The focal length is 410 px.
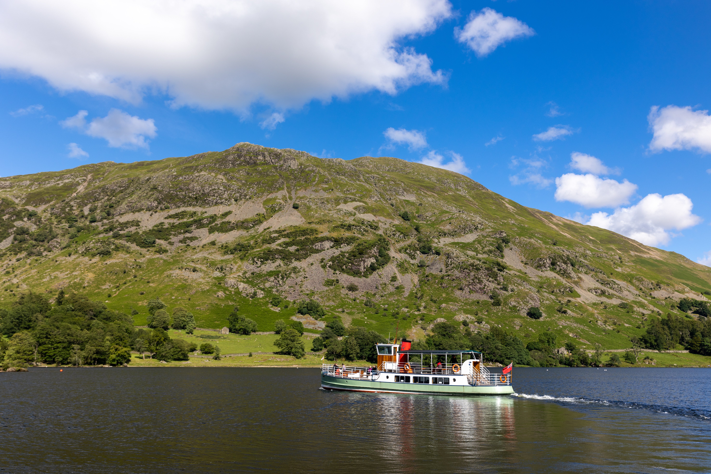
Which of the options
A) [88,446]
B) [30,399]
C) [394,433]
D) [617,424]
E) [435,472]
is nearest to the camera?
[435,472]

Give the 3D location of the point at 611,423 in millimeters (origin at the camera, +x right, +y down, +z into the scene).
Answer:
(33340, 24339, 53594)

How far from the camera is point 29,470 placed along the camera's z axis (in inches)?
1185

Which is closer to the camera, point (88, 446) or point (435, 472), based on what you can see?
point (435, 472)

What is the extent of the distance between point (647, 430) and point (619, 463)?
70.9 ft

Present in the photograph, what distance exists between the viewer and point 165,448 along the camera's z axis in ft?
122

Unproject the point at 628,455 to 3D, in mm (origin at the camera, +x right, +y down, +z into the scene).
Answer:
(24259, 19369, 36531)

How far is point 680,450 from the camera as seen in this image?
3919 cm

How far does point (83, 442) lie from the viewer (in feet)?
128

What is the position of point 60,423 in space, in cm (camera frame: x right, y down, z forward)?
(-3468, 2186, 4834)

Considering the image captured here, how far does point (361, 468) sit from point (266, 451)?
32.7 ft

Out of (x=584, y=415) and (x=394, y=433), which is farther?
(x=584, y=415)

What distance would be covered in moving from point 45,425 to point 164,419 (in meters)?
12.4

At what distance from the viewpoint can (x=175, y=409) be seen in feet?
197

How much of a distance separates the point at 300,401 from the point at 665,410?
6037 cm

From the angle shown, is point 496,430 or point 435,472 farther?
point 496,430

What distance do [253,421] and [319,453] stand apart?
18.9m

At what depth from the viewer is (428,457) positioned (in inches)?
1369

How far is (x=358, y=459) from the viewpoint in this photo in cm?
3338

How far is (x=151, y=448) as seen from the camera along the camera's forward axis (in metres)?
37.2

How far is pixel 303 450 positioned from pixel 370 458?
628 cm

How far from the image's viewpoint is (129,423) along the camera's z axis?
48.8m

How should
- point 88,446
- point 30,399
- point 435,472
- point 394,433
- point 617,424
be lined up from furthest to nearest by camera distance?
point 30,399 → point 617,424 → point 394,433 → point 88,446 → point 435,472
